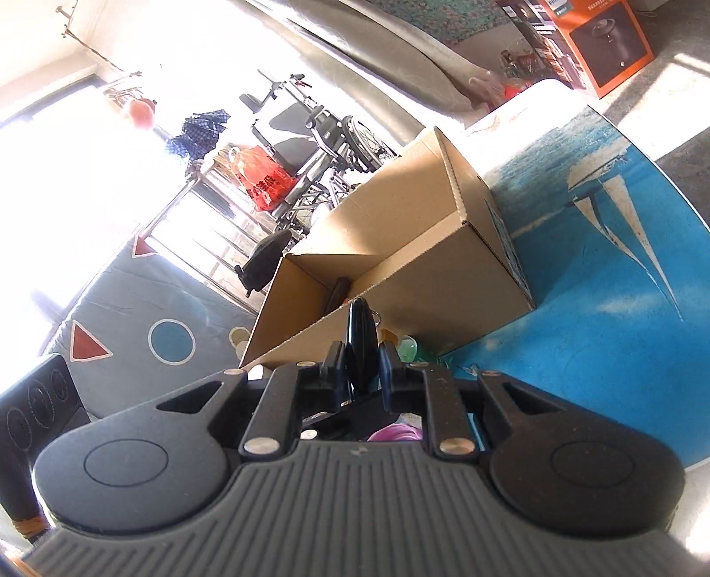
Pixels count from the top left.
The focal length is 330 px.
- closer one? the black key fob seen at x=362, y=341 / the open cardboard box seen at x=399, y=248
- the black key fob
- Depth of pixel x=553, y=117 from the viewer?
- approximately 38.3 centimetres
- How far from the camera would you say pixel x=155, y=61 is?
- approximately 157.6 centimetres
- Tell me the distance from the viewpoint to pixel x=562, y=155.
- approximately 33.1 centimetres
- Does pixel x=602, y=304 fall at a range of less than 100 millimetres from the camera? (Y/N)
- N
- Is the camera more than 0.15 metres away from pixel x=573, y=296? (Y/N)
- Y
